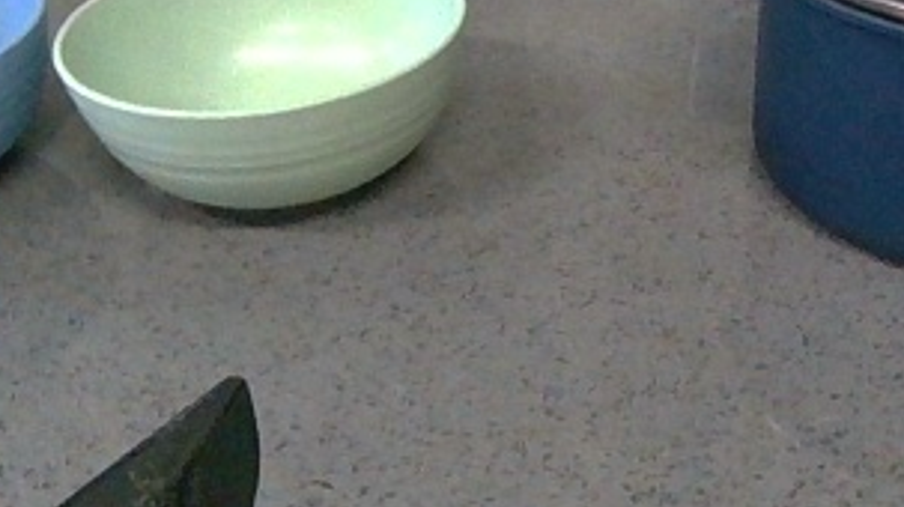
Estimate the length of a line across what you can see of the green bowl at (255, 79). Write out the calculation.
Real span ~ 12.3 cm
Opposite edges: (58, 74), (452, 74)
Span in pixels = 452 - 58 = 394 px
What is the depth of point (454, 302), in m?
0.359
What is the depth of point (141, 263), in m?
0.376
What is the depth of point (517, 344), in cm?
34.2
